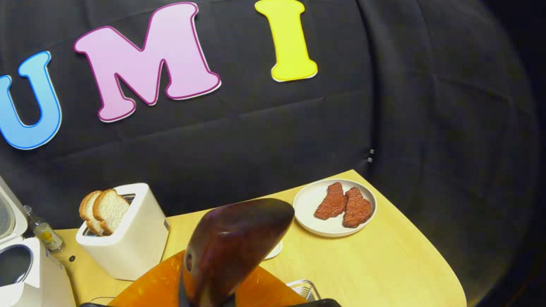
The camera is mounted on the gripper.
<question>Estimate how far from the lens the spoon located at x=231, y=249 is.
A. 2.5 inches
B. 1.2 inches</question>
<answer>A</answer>
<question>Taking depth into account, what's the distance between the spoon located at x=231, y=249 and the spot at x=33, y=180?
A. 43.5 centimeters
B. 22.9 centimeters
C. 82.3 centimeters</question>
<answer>C</answer>
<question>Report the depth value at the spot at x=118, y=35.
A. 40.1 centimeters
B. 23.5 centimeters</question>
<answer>A</answer>
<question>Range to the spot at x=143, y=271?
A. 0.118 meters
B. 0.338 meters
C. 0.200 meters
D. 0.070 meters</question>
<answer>B</answer>
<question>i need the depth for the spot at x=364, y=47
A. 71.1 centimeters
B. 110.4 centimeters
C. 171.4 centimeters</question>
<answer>A</answer>
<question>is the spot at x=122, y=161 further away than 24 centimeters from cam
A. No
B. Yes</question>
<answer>B</answer>
